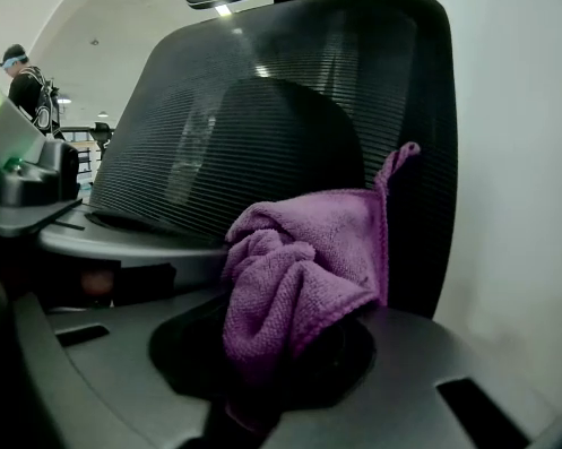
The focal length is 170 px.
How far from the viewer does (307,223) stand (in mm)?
94

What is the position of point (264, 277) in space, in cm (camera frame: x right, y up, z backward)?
(-0.8, -2.5, -7.8)

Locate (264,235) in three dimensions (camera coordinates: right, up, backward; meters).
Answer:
(-0.010, -0.007, -0.096)

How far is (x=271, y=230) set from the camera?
0.097 metres

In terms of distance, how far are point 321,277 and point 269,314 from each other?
0.028 metres

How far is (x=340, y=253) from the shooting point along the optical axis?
87 mm

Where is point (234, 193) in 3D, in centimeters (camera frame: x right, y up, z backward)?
(-3.8, 2.5, -13.5)

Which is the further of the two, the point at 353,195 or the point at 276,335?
the point at 353,195

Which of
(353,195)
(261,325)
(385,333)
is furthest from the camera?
(353,195)

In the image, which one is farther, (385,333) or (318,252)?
(318,252)

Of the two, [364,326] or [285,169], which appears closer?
[364,326]

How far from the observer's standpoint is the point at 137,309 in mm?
48

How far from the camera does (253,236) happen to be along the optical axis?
0.323 ft

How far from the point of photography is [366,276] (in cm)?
8.3

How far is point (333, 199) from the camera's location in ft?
0.324

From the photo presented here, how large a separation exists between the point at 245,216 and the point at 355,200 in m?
0.069

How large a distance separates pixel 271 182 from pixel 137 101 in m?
0.302

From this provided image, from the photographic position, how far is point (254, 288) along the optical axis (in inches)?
3.00

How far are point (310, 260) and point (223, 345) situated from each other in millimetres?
58

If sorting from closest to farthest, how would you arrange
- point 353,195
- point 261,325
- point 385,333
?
point 385,333 → point 261,325 → point 353,195

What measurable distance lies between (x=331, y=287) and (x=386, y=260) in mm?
46

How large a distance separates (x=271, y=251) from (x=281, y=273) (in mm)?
12

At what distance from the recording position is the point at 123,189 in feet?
0.561
